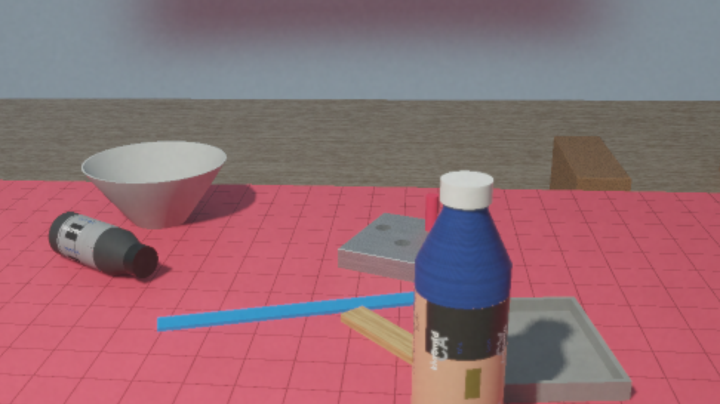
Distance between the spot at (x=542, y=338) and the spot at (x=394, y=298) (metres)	0.130 meters
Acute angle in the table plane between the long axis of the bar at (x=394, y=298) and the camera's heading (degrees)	77 deg
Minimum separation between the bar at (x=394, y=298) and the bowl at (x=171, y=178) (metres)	0.176 meters
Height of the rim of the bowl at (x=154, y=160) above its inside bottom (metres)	0.066 meters
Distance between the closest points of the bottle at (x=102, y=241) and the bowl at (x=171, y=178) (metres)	0.037 meters
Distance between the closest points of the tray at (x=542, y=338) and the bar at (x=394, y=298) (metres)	0.026 meters
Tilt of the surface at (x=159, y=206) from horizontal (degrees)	54 deg
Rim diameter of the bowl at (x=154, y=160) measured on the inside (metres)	0.149 meters
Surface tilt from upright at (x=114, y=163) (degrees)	34 deg
